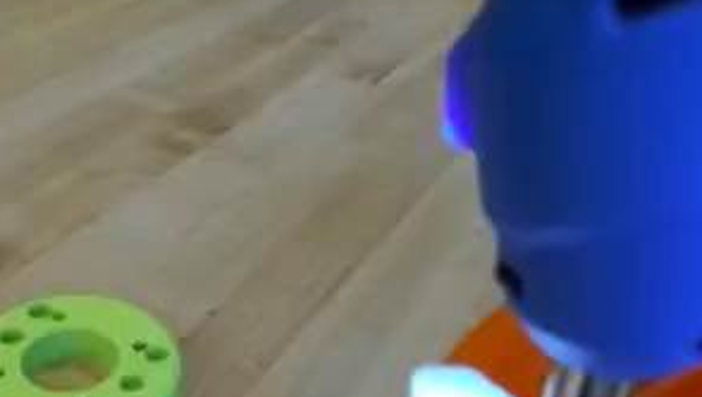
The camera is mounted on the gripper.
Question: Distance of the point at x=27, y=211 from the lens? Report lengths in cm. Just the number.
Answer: 47

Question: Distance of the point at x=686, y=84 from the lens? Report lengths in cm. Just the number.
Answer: 8

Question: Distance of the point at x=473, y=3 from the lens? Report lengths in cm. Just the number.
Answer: 86

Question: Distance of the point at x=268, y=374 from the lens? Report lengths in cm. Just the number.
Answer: 39

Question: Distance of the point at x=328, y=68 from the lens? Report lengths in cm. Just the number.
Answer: 68

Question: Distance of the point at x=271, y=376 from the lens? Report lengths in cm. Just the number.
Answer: 39

